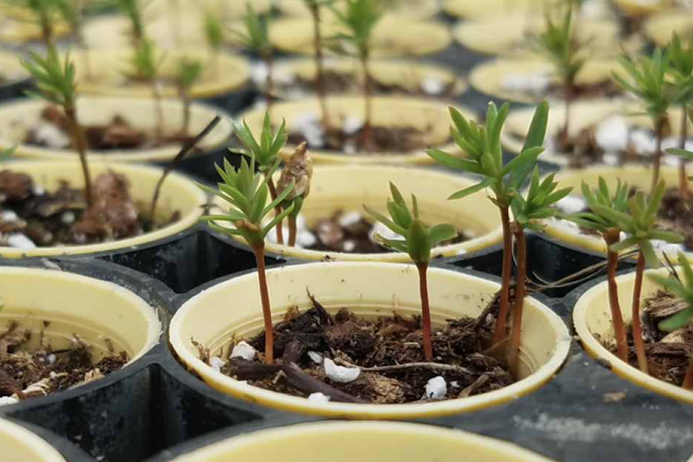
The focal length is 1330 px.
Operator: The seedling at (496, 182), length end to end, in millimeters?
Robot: 24 millimetres
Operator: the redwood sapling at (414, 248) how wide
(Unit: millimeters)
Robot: 8 millimetres
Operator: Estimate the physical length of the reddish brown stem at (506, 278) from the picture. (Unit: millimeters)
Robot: 14 millimetres
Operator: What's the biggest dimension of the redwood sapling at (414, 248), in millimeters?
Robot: 17 millimetres
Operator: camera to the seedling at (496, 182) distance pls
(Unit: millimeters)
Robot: 123 millimetres
